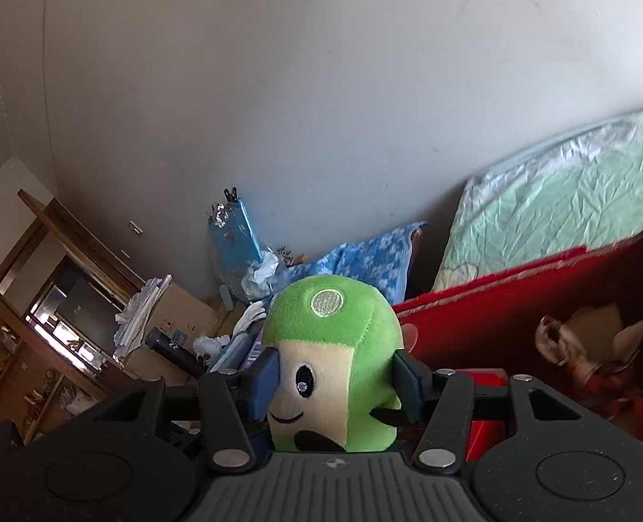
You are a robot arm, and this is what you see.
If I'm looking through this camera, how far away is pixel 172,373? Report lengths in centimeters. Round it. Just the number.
101
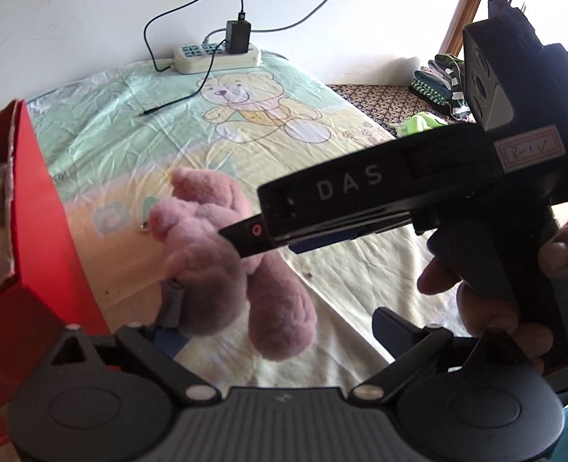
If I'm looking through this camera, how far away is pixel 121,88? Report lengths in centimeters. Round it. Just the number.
38
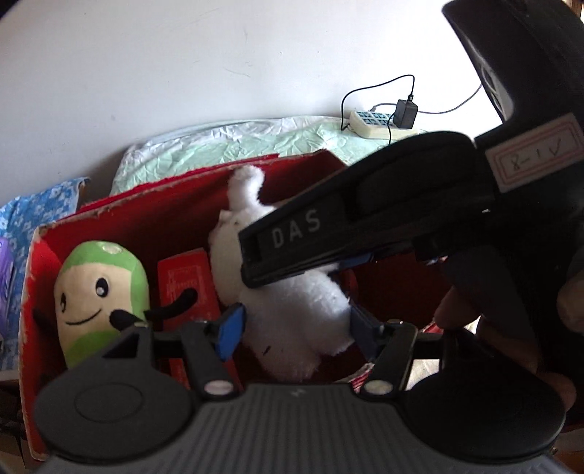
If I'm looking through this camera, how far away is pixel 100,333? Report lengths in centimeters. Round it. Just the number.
11
